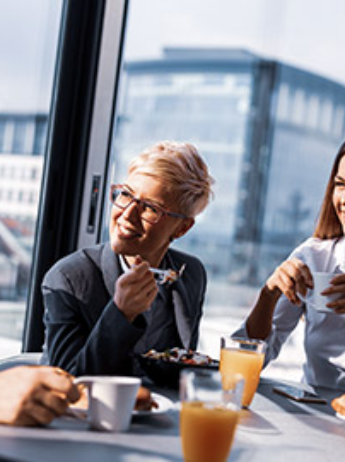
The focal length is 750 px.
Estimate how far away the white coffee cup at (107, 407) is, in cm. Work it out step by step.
Edges: (74, 381), (140, 381)
True size ≈ 10.6 cm
Size in the image = 140 - 74 = 66 px
Distance from the camera = focal length * true size / size in the image = 750 * 10.6 / 66 = 120.5 cm
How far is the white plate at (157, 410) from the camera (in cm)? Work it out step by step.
Edges: (69, 412), (173, 402)
True size ≈ 18.6 cm
Size in the image = sqrt((173 - 69)^2 + (412 - 402)^2) = 104 px
Distance from the camera = focal length * true size / size in the image = 750 * 18.6 / 104 = 134.1 cm
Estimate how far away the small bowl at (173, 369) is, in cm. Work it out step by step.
Edges: (140, 368), (218, 367)
True size ≈ 16.5 cm
Size in the image = sqrt((218 - 140)^2 + (368 - 367)^2) = 78 px
Distance from the camera = focal length * true size / size in the image = 750 * 16.5 / 78 = 158.7 cm
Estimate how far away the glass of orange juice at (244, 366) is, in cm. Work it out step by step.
Edges: (247, 338), (243, 408)
True size ≈ 14.3 cm
Size in the image = sqrt((247 - 243)^2 + (408 - 338)^2) = 70 px
Distance from the camera = focal length * true size / size in the image = 750 * 14.3 / 70 = 153.2 cm
